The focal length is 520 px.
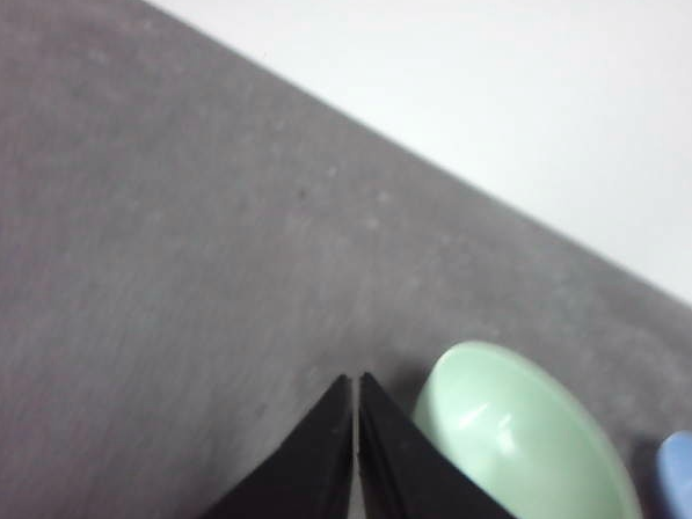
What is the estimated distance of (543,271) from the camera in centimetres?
65.9

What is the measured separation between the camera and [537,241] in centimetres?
73.9

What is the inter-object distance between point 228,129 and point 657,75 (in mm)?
562

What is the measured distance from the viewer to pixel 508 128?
727 mm

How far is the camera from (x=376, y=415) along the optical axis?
0.098 meters

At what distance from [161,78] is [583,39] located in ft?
1.662

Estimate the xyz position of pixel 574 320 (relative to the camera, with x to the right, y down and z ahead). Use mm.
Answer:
(258, 69, 592)

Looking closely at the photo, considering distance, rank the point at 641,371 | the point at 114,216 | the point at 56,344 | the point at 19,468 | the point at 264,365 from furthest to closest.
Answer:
the point at 641,371 > the point at 114,216 > the point at 264,365 > the point at 56,344 > the point at 19,468

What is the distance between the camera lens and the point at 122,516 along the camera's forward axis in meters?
0.206

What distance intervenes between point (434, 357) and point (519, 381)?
72mm

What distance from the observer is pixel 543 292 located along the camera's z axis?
1.983 ft

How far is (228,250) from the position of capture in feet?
1.193

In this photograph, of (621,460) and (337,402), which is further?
(621,460)

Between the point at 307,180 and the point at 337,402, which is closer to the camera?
the point at 337,402

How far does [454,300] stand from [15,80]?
388mm

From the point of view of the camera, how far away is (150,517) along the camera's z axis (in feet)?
0.690

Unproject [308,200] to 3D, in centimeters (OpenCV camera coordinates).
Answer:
(-3.4, -5.3, 47.9)

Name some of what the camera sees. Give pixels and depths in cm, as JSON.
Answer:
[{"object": "bowl", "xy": [522, 447], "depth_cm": 33.7}, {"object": "plate", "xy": [690, 482], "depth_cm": 44.3}]
